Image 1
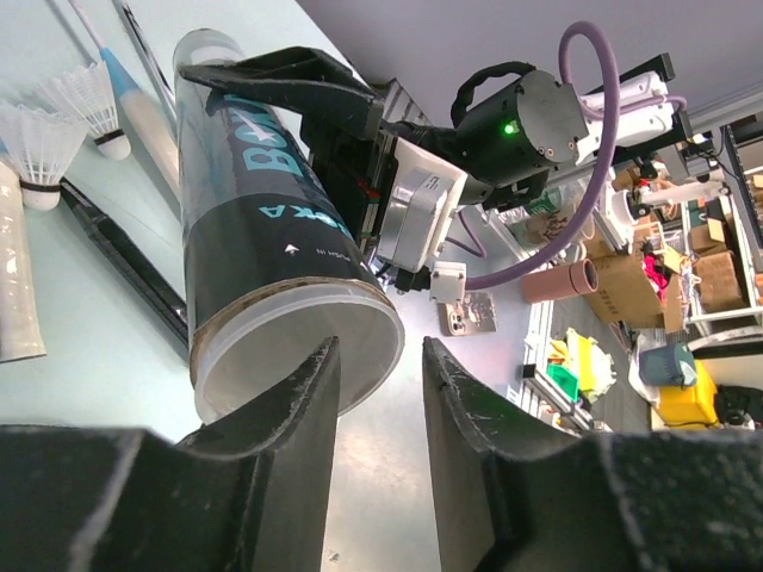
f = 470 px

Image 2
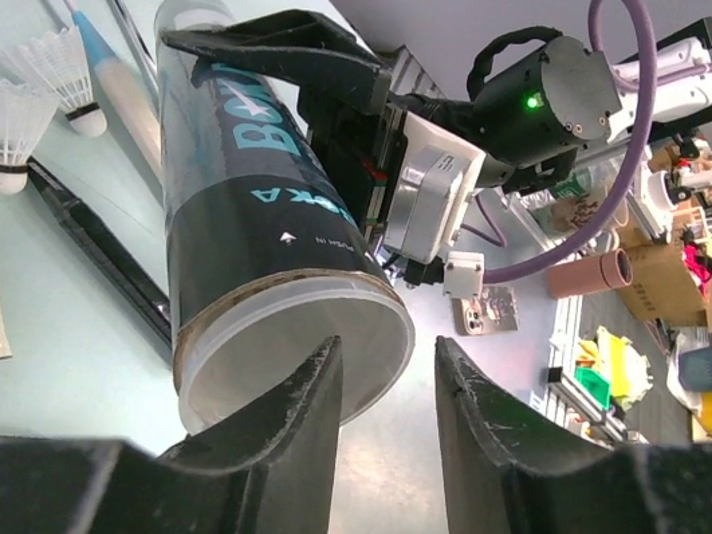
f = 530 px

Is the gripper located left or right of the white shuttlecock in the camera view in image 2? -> Right
